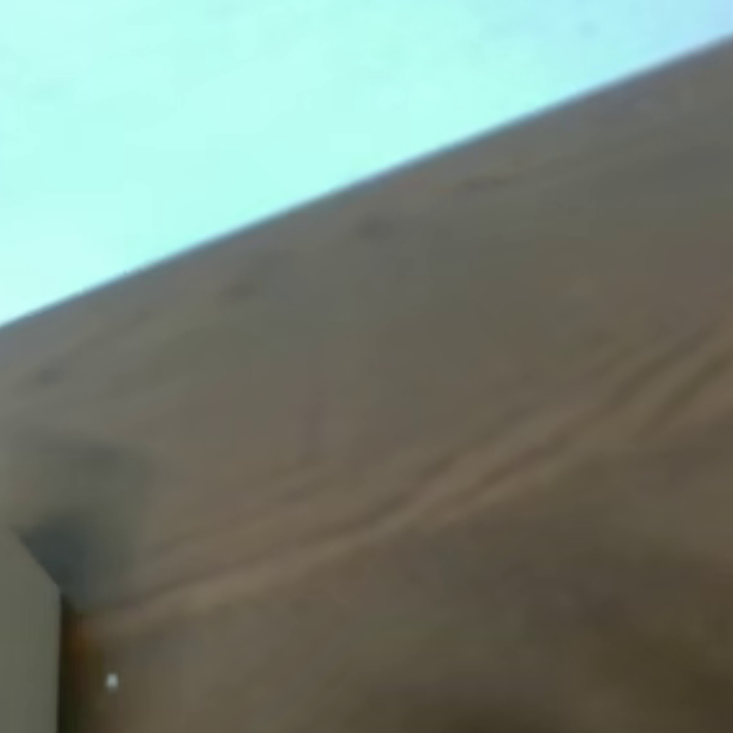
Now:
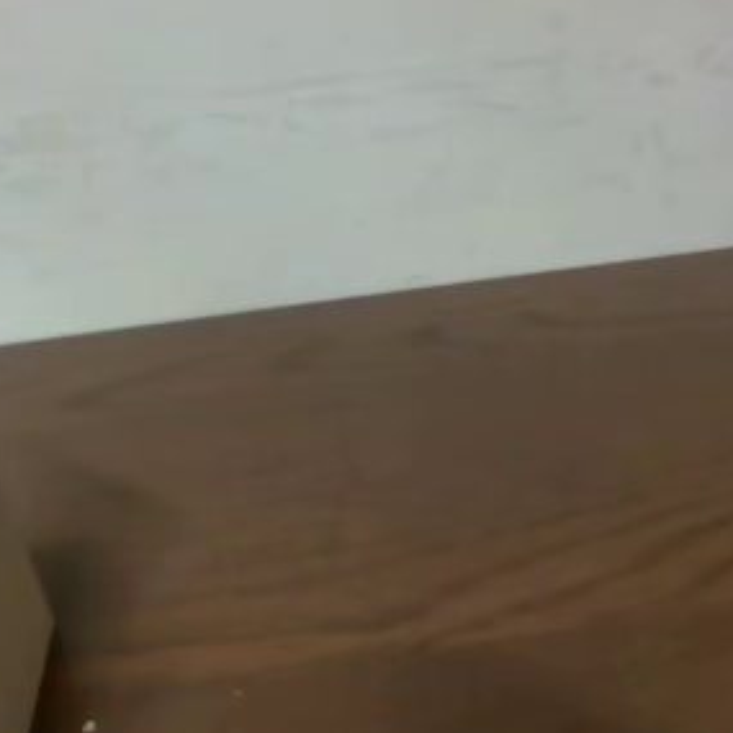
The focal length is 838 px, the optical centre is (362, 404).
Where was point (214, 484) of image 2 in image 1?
[188, 425]
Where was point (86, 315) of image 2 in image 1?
[32, 289]
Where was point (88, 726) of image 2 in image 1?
[111, 680]
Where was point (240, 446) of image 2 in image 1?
[206, 381]
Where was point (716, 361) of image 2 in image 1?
[660, 183]
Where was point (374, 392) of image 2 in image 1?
[327, 297]
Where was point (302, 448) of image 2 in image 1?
[266, 369]
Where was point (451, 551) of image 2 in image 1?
[425, 434]
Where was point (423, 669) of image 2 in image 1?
[415, 553]
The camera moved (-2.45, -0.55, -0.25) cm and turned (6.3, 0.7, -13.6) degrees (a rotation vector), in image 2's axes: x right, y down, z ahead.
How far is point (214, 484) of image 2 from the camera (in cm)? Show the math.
Same point in image 1: (188, 425)
Lens distortion: small
With the camera's turn undone = (188, 425) rotated by (-6.3, -0.7, 13.6) degrees = (165, 474)
Parallax in x = 165 - 214 = -49 px
Pixels from centre = 165 - 362 = -197 px
Depth = (focal length * move right - pixels from centre * move ahead) / parallax = (838 * (-2.45) - (-197) * (-0.25)) / (-49) = (-2053.1 - 49.25) / (-49) = -2102.35 / (-49) = 42.9 cm
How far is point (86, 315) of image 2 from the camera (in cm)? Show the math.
Same point in image 1: (32, 289)
Lens distortion: small
With the camera's turn undone = (32, 289) rotated by (-6.3, -0.7, 13.6) degrees = (50, 306)
Parallax in x = 50 - 86 = -36 px
Pixels from centre = 50 - 362 = -312 px
Depth = (focal length * move right - pixels from centre * move ahead) / parallax = (838 * (-2.45) - (-312) * (-0.25)) / (-36) = (-2053.1 - 78) / (-36) = -2131.1 / (-36) = 59.2 cm
